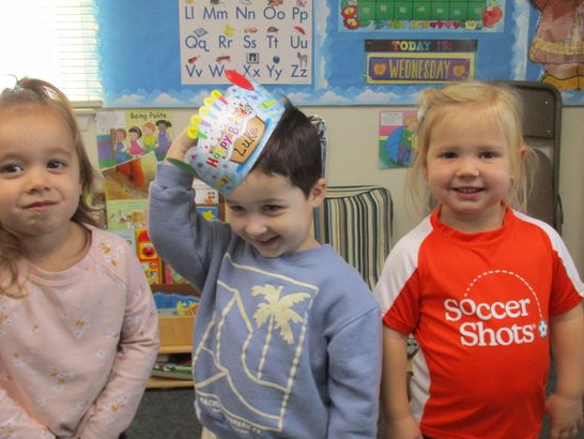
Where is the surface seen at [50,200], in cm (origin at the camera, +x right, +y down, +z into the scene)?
(-41, -3, 97)

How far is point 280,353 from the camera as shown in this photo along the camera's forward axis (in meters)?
0.96

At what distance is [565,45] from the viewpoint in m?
2.68

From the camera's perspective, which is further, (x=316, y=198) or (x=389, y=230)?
(x=389, y=230)

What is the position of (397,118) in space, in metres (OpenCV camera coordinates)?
(0.48, -0.46, 2.68)

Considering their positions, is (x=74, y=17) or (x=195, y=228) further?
(x=74, y=17)

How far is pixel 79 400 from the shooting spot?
1.03 meters

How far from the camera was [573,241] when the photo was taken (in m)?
2.97

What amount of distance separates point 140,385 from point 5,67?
1.95 m

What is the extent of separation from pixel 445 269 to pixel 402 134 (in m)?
1.70

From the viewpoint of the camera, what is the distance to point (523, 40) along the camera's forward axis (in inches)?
105

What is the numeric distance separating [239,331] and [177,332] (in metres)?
1.57

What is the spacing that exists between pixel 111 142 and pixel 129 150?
0.28ft

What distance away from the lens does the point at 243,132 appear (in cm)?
92

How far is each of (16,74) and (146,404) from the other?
4.96 feet

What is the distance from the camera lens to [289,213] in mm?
959

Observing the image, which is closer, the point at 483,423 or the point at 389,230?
the point at 483,423

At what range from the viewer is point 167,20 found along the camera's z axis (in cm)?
250

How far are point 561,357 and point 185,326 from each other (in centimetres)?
164

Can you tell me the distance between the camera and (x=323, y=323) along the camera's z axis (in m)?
0.96

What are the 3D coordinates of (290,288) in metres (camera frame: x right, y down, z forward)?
(0.00, 0.12, 0.97)
